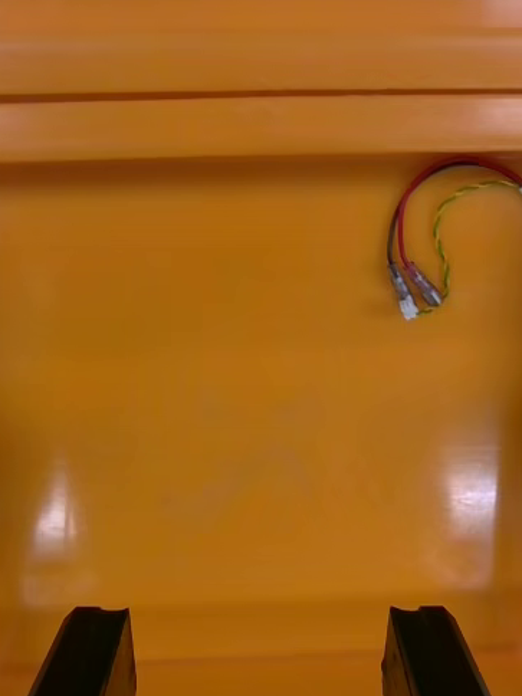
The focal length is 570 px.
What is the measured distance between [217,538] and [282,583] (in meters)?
0.04

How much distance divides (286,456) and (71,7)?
0.668 feet

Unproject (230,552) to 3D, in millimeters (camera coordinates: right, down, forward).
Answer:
(-16, 105, 291)

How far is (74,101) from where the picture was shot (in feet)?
0.50

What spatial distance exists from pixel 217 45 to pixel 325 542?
9.20 inches

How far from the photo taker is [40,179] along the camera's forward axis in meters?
0.22

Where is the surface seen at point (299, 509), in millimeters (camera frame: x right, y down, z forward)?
(19, 81, 283)

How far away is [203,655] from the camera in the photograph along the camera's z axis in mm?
316

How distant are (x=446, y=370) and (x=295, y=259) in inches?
3.43

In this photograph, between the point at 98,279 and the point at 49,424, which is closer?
the point at 98,279

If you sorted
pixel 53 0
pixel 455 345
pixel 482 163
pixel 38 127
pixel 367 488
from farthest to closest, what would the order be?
pixel 367 488 → pixel 455 345 → pixel 482 163 → pixel 53 0 → pixel 38 127

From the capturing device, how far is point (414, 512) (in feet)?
0.94

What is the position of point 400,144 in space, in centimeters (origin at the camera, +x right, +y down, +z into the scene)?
(4.0, -5.8, 16.1)

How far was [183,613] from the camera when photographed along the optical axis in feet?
1.00

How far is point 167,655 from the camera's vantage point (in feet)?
1.03

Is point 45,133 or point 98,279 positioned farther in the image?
point 98,279

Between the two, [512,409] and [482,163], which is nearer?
[482,163]

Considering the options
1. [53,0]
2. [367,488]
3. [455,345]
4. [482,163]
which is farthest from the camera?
[367,488]

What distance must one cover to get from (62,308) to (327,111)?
141 millimetres

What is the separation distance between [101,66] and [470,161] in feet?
0.48

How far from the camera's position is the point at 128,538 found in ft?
0.94

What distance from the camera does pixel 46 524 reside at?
0.920 ft

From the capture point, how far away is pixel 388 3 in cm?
20.4
